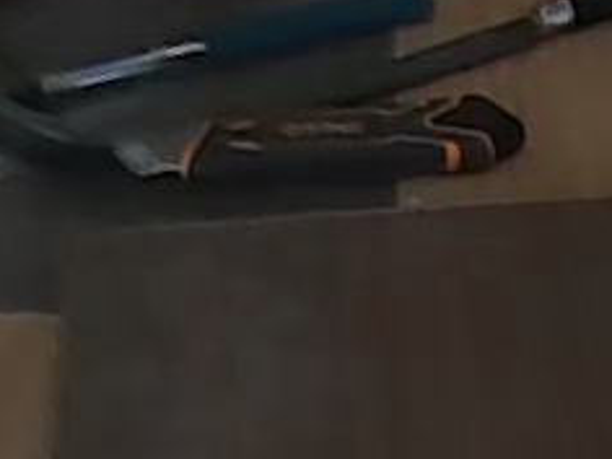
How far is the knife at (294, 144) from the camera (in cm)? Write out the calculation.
Opposite edges: (123, 167), (525, 129)
Physical size parallel to the image plane ≈ 19.9 cm
Size in the image = √((525 - 123)² + (167 - 129)²) = 404 px
Focal length ≈ 1510 px
Depth = focal length × physical size / size in the image = 1510 × 19.9 / 404 = 74.4 cm
